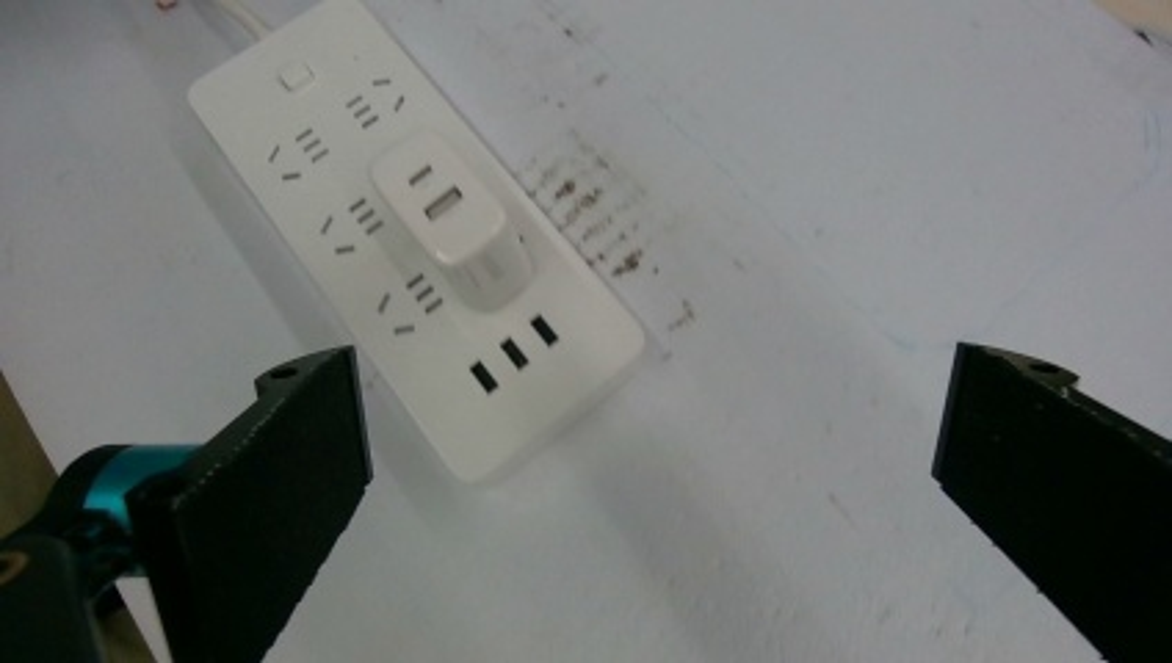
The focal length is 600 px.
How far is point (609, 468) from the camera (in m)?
0.236
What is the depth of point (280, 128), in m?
0.250
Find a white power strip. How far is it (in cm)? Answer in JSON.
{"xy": [498, 338], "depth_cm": 22.3}
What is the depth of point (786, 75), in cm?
28.4
